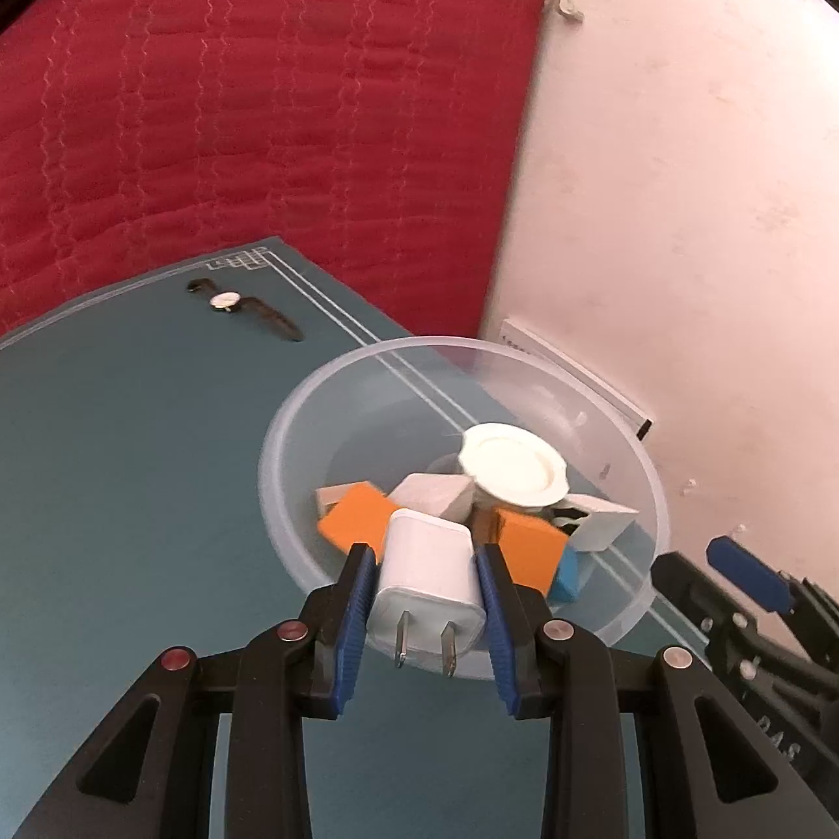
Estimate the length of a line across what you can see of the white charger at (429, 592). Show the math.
Real size ≈ 2.8 cm
Edge pixels: (378, 583), (482, 603)
Apparent size = sqrt((482 - 378)^2 + (603 - 583)^2) = 106 px
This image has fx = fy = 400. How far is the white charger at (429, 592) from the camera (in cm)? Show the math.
Distance = focal length * real size / apparent size = 400 * 2.8 / 106 = 10.6 cm
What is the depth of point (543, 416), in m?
0.289
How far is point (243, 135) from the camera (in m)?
0.352
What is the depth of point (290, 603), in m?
0.173
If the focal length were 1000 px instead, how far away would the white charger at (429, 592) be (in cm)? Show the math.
Distance = focal length * real size / apparent size = 1000 * 2.8 / 106 = 26.4 cm
